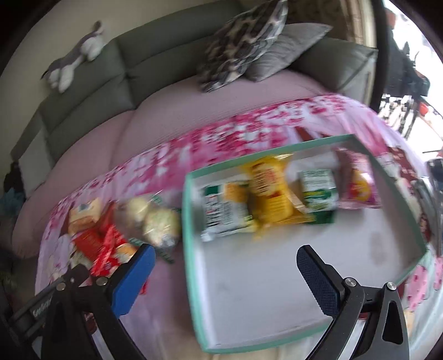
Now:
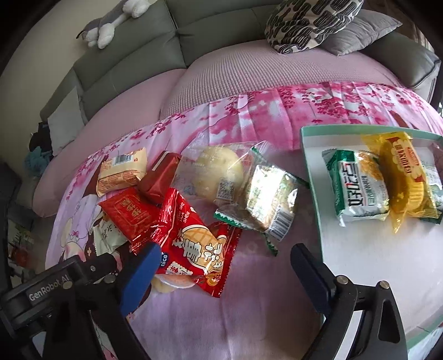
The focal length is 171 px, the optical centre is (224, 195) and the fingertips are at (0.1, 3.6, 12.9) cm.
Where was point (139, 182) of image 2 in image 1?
[95, 223]
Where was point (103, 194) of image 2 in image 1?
[74, 233]
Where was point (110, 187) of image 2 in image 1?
[78, 228]
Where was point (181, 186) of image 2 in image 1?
[117, 225]
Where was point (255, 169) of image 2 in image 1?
[150, 212]
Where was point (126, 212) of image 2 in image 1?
[90, 245]
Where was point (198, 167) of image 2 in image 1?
[123, 213]
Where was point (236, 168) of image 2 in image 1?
[142, 211]
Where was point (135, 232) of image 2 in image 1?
[96, 256]
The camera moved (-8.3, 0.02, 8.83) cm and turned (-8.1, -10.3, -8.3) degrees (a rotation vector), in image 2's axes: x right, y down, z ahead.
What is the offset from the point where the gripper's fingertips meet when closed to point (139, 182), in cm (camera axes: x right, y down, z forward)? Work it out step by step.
Same point in image 1: (95, 223)
Lens distortion: too large to triangulate
Estimated depth ≈ 20.6 cm
Right of the camera ≈ -11.3 cm
Down from the camera ≈ -1.7 cm
Offset = (right, down, depth) - fingertips = (-11.3, -1.7, 20.6) - (0.1, 3.6, 12.9) = (-11.4, -5.3, 7.7) cm
Between the fingers? no
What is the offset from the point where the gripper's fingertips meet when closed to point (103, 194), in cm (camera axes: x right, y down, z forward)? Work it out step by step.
Same point in image 1: (74, 233)
Lens distortion: too large to triangulate
Estimated depth ≈ 23.5 cm
Right of the camera ≈ -20.3 cm
Down from the camera ≈ -0.2 cm
Offset = (right, down, depth) - fingertips = (-20.3, -0.2, 23.5) - (0.1, 3.6, 12.9) = (-20.4, -3.8, 10.6) cm
Between the fingers? no
